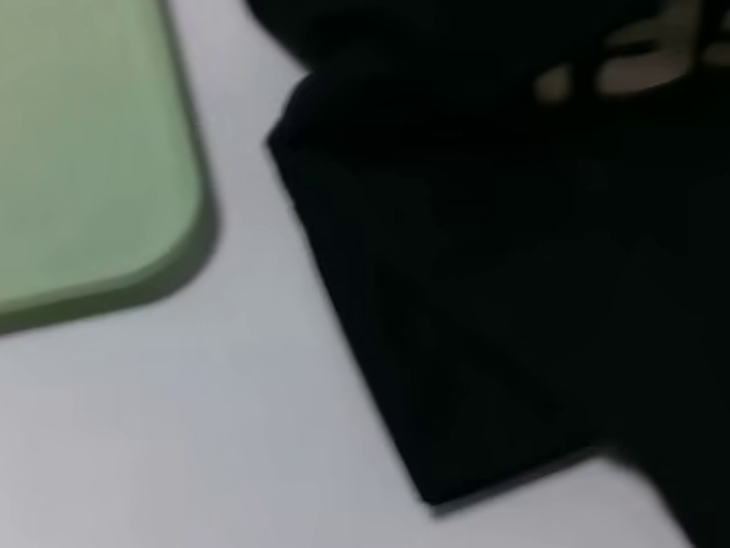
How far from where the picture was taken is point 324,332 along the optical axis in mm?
361

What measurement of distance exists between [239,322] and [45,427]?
0.063 m

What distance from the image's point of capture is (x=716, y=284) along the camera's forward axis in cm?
36.3

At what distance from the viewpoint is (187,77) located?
40.7 cm

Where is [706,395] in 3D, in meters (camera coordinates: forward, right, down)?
(0.350, 0.095, 0.034)

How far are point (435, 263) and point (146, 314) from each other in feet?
0.286

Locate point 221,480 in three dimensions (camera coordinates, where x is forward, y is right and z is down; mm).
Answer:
(337, -40, 57)

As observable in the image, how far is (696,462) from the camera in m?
0.342

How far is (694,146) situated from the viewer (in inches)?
15.08

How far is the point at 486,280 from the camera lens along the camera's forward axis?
36.5 cm

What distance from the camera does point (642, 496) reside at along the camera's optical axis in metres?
0.340

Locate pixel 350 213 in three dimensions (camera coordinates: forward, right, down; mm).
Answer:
(369, -4, -18)

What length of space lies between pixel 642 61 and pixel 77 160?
0.583ft

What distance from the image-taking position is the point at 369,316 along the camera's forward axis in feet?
1.174

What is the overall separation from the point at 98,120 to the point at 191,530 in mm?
140

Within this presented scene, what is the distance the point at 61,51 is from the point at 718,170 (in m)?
0.214

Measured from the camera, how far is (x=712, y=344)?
1.168 ft

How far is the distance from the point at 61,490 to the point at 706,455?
177mm
